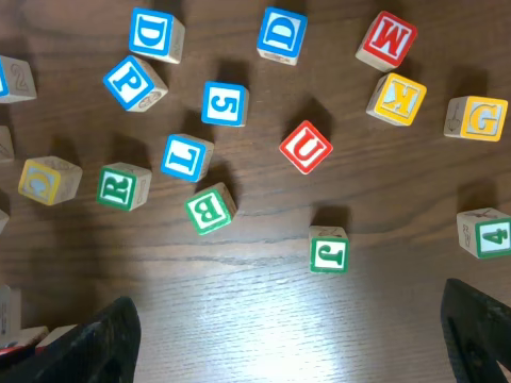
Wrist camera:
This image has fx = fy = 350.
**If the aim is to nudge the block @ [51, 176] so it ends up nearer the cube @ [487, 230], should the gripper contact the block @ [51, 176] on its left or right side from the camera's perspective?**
left

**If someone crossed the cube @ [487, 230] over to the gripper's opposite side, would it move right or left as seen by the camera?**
left

